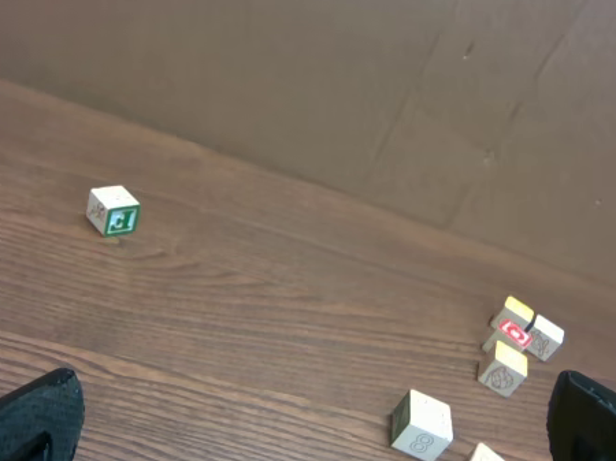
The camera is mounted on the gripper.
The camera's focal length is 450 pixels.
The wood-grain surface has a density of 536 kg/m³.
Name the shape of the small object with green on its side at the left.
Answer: a cube
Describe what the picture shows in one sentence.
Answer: Several small, pale blocks, some with coloured or marked faces, sit on a brown wood-grain surface, with dark gripper fingers at the lower left and right edges.
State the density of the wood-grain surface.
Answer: 536 kg/m³
How much more forward travel do the fingers need to be level with the white block @ (420, 427)?
Answer: Roughly 13.2 centimeters.
How far apart sideways are the gripper tips and the white block @ (420, 427), and in what direction?
Answer: 7.2 centimeters right to line up with the white block @ (420, 427).
